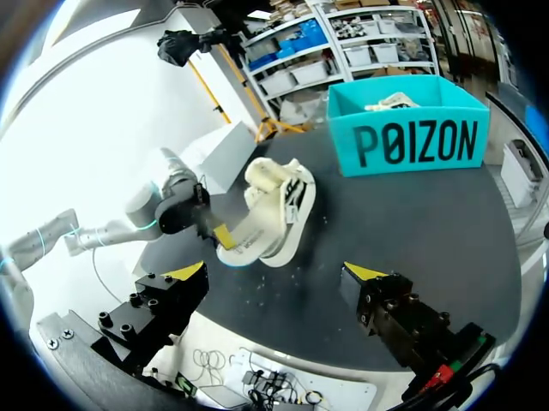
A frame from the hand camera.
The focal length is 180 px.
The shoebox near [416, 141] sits 270 millimetres from the camera.
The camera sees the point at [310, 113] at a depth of 2257 millimetres.
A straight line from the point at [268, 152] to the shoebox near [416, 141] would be 520 millimetres long.
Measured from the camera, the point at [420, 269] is 204 millimetres away.
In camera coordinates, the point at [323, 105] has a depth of 1966 millimetres.
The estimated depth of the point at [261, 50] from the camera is 1810 millimetres.
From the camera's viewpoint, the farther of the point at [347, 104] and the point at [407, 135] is the point at [347, 104].
